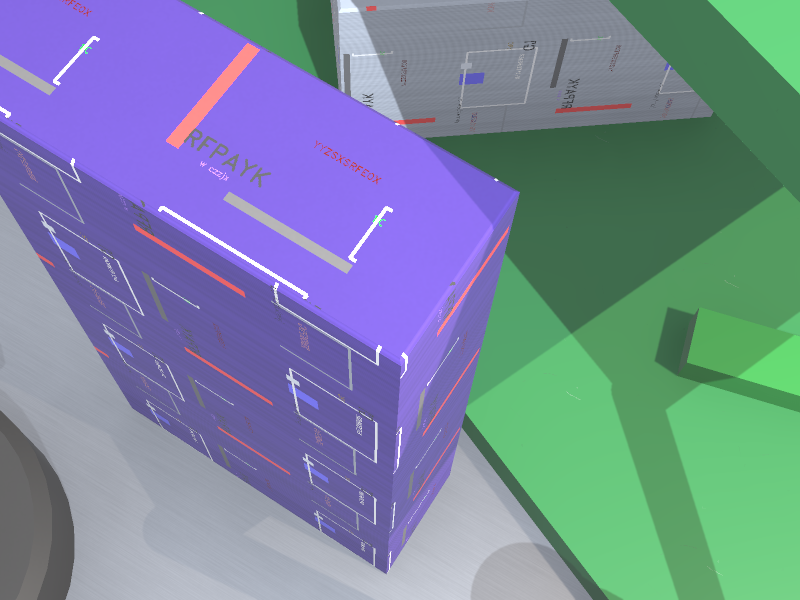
Can you see whether the box at column 254, row 254 or the spot at pixel column 263, row 26 is farther from the camera? Tell me briefly.
The spot at pixel column 263, row 26 is further away.
Can you see whether the spot at pixel column 312, row 370 or the spot at pixel column 682, row 281 is farther from the camera? Tell me briefly.
The spot at pixel column 682, row 281 is further away.
Can you see whether the spot at pixel column 329, row 66 or the spot at pixel column 367, row 316 is farther from the camera? Tell me briefly.
The spot at pixel column 329, row 66 is further away.
Give the 3D distance separating the box at column 254, row 254 and the spot at pixel column 749, row 164. Report lengths in centimeters. Tell me briefly.
25.5 cm
Distance, the spot at pixel column 263, row 26 to the spot at pixel column 682, row 281 (centimeters)? Tell me briefly.
Just about 17.0 cm.
For this image, determine the depth of the spot at pixel column 301, row 553. Report lengths in centimeters. Tell me briefly.
The camera is 35.8 cm from the spot at pixel column 301, row 553.
